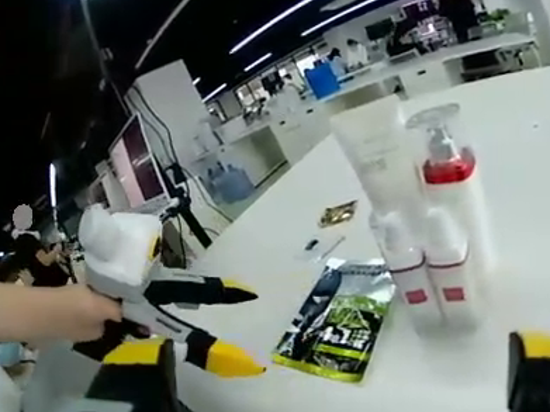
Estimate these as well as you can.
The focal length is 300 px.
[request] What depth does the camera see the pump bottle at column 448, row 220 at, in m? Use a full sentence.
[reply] The z-distance from the camera to the pump bottle at column 448, row 220 is 0.160 m.
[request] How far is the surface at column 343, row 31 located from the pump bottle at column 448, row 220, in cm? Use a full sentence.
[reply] The distance from the surface at column 343, row 31 to the pump bottle at column 448, row 220 is 546.9 cm.
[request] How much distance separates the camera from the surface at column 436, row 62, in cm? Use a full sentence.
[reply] The distance from the camera to the surface at column 436, row 62 is 184.4 cm.
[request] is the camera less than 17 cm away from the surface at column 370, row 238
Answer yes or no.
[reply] no
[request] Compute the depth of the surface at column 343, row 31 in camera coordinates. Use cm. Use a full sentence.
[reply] The surface at column 343, row 31 is at a depth of 452.6 cm.
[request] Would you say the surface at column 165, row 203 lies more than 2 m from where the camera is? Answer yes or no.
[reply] no
